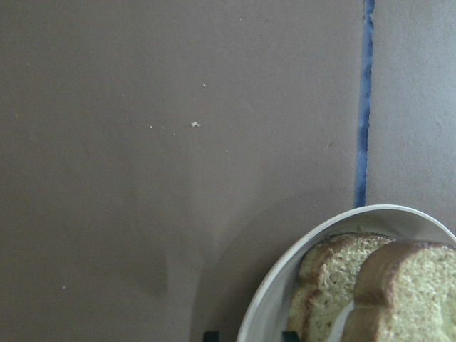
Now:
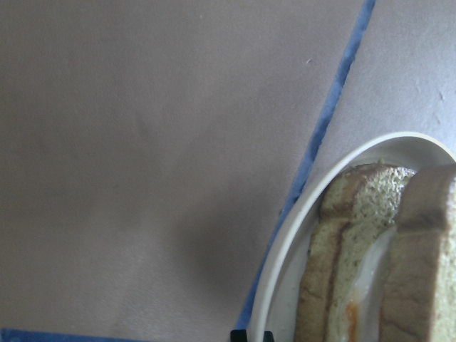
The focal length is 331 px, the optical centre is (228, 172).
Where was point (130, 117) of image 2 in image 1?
[197, 255]
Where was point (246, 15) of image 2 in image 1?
[264, 133]
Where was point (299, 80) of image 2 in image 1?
[326, 164]
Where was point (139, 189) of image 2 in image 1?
[220, 311]
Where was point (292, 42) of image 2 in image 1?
[309, 136]
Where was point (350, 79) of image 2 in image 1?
[371, 143]
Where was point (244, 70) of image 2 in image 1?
[276, 178]
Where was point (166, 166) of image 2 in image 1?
[236, 283]
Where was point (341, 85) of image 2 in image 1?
[365, 152]
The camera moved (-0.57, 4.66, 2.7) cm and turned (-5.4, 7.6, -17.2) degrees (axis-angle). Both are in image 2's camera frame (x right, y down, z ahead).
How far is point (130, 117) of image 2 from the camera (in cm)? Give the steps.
In image 1: (197, 255)
Lens distortion: small
With the camera's turn undone = (197, 255) rotated by (5.4, -7.6, 17.2) degrees = (135, 205)
Disparity in y = 205 - 117 = 88 px
Pixels from centre = 205 - 172 = 33 px
Depth = (focal length × move down - pixels from centre × move ahead) / disparity = (331 × 4.66 - 33 × 2.7) / 88 = (1542.46 - 89.1) / 88 = 1453.36 / 88 = 16.5 cm
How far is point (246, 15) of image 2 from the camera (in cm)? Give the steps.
In image 1: (264, 133)
Lens distortion: small
With the camera's turn undone = (264, 133) rotated by (5.4, -7.6, 17.2) degrees = (235, 108)
Disparity in y = 108 - 15 = 93 px
Pixels from centre = 108 - 172 = -64 px
Depth = (focal length × move down - pixels from centre × move ahead) / disparity = (331 × 4.66 - (-64) × 2.7) / 93 = (1542.46 - (-172.8)) / 93 = 1715.26 / 93 = 18.4 cm
